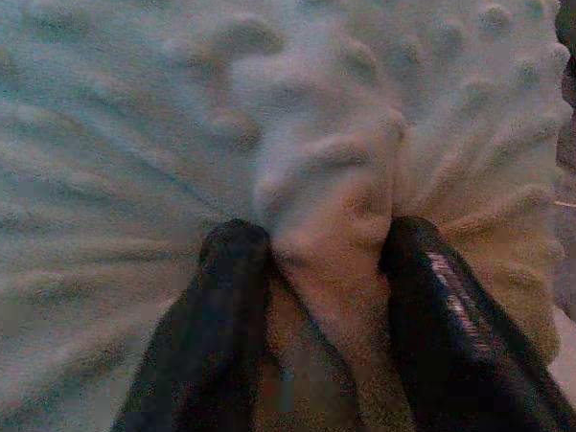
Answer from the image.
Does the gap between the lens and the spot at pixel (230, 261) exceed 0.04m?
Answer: Yes
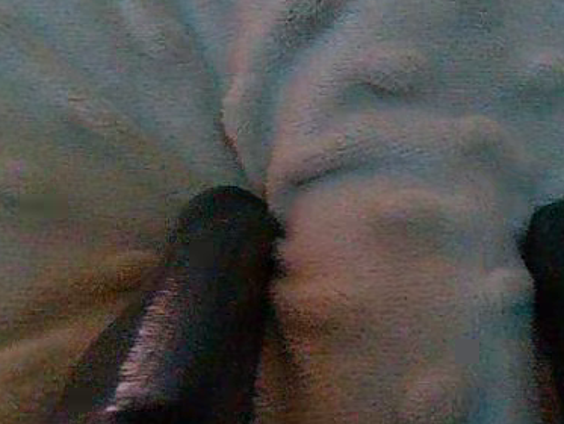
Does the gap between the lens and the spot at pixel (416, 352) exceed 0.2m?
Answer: No
